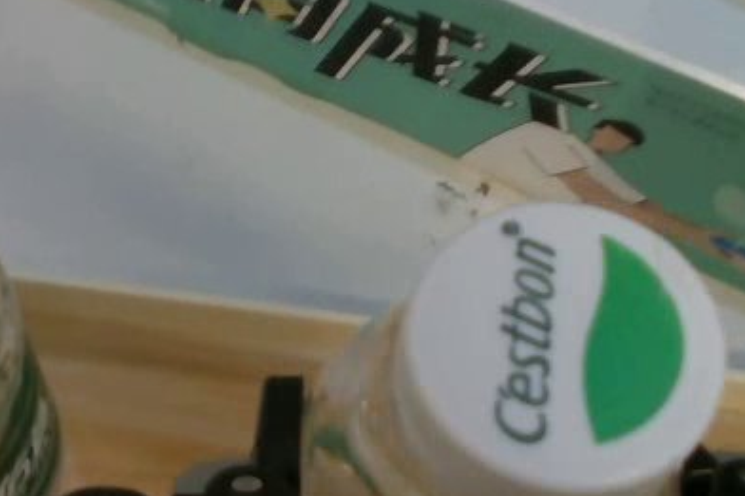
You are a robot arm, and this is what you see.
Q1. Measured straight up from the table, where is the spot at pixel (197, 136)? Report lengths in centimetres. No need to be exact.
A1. About 0 cm

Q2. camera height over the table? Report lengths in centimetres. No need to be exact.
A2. About 32 cm

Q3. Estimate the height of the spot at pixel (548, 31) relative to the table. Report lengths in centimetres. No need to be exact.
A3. About 7 cm

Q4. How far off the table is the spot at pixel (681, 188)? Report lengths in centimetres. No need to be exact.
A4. About 3 cm

